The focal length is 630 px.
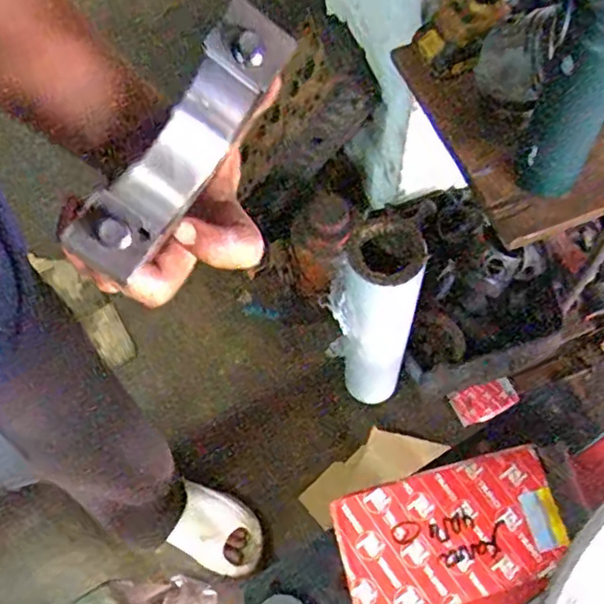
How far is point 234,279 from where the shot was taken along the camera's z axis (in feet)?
4.414

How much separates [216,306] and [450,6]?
767 millimetres

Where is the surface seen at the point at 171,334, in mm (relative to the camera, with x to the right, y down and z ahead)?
(-278, 71, 1361)

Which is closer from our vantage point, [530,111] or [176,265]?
[176,265]

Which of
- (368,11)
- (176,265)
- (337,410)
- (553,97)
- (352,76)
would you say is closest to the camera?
(176,265)

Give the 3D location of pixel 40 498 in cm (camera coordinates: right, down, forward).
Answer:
(-48.0, 36.2, 117.3)

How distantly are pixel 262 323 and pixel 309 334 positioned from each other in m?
0.113

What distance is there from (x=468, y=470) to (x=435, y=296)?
0.789 m

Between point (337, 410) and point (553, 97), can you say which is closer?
point (553, 97)

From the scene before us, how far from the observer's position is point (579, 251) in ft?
3.855

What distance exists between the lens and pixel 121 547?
113.7 cm

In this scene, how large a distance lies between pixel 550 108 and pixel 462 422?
71.0cm

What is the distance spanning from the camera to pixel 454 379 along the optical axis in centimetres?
123.3

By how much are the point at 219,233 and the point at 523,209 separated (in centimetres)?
54.1

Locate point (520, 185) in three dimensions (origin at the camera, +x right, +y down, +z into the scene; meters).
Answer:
(0.261, -0.138, 0.752)

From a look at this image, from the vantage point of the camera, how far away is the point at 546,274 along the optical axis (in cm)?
116.8

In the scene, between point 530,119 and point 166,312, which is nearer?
point 530,119

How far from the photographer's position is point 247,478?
1.268 m

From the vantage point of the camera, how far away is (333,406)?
1261 millimetres

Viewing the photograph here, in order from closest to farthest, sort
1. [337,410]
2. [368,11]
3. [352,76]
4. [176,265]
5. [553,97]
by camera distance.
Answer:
1. [176,265]
2. [553,97]
3. [368,11]
4. [352,76]
5. [337,410]

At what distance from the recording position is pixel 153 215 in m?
0.255

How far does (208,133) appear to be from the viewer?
0.265 meters

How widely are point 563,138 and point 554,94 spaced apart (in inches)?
1.94
